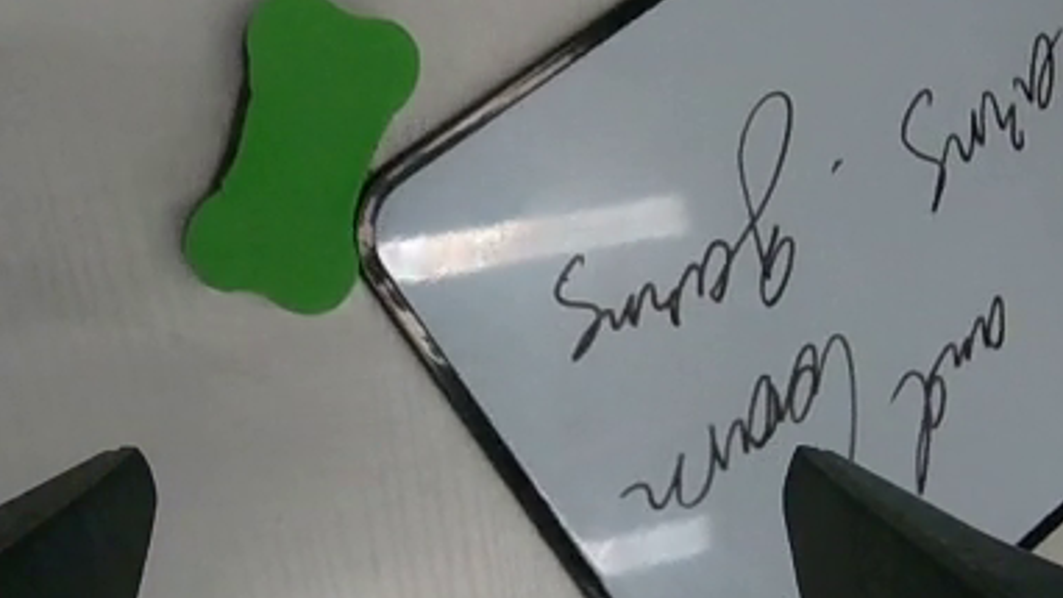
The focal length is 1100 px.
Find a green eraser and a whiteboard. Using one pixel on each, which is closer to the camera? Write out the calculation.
Green eraser: pixel (332, 73), depth ≈ 25.9 cm
Whiteboard: pixel (919, 184), depth ≈ 31.1 cm
Comparison: 25.9 < 31.1
Answer: green eraser
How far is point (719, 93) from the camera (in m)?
0.29
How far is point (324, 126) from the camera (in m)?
0.26
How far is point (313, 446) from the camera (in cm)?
27.3
